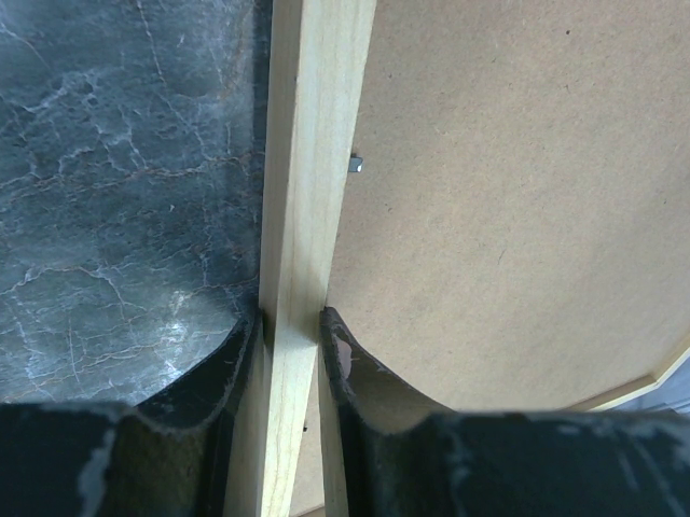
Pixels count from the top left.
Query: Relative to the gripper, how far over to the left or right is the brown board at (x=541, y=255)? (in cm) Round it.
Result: 10 cm to the right.
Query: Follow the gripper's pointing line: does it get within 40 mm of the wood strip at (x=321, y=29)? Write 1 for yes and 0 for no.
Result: 0
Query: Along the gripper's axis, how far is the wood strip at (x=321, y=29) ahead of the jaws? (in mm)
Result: Approx. 14 mm.
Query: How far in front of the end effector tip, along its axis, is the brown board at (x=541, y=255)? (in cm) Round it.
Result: Approx. 4 cm.
